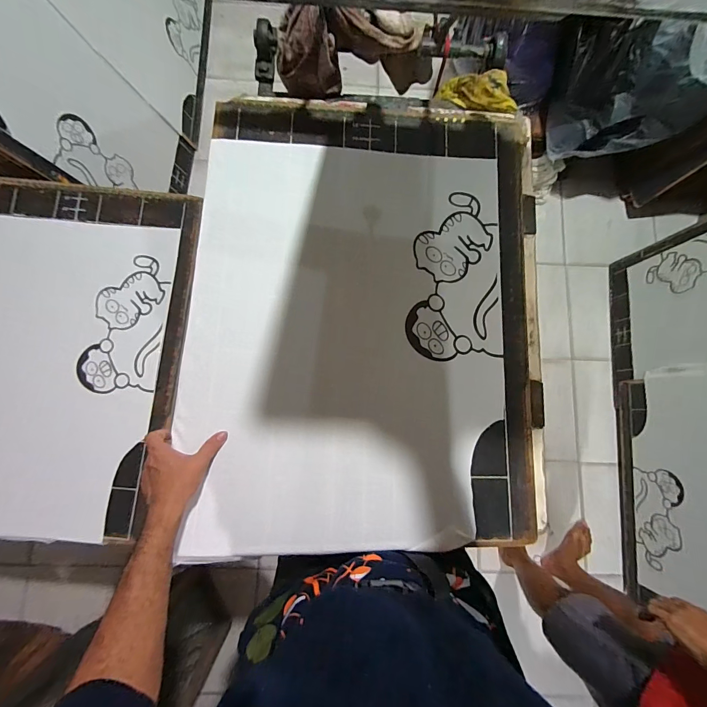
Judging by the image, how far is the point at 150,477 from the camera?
0.467 meters

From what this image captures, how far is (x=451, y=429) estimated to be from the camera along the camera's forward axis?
0.605 meters

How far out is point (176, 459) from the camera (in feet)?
1.571

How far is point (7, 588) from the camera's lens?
143.7 centimetres

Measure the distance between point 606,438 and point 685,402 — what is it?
1.049 ft

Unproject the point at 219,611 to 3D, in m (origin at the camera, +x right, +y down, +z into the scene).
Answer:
(-0.448, 0.859, 1.153)

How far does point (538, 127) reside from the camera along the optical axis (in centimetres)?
129.8

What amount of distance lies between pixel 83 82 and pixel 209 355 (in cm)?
109.2

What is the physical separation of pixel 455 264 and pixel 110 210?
2.740 ft

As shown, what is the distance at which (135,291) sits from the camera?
819 mm

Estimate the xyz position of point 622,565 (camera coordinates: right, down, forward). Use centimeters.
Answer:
(99.7, 78.6, 128.8)

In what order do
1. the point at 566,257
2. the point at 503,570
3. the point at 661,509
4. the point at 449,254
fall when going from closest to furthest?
the point at 449,254
the point at 661,509
the point at 503,570
the point at 566,257

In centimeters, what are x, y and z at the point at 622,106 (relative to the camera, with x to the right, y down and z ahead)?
(85.5, -78.5, 111.8)

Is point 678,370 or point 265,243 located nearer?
point 265,243

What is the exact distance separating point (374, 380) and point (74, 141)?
1.160 m

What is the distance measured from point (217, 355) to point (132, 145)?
1099 millimetres

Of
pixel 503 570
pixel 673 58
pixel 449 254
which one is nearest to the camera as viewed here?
pixel 449 254

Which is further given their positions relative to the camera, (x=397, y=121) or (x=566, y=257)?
(x=566, y=257)

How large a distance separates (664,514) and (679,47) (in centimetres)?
141.5

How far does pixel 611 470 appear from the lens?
4.402 ft

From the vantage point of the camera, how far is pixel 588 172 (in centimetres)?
149.7

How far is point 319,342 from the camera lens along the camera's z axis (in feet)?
1.943

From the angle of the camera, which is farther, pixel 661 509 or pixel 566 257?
pixel 566 257
